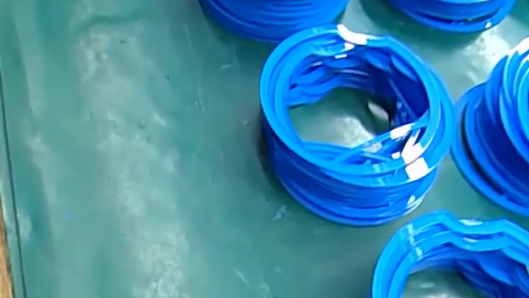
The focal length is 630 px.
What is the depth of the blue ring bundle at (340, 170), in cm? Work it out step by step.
Edges: (345, 28), (346, 225)
Physical size ≈ 10.8 cm
Size in the image = sqrt((346 - 345)^2 + (225 - 28)^2) = 197 px
Distance from the camera = focal length * physical size / size in the image = 630 * 10.8 / 197 = 34.5 cm
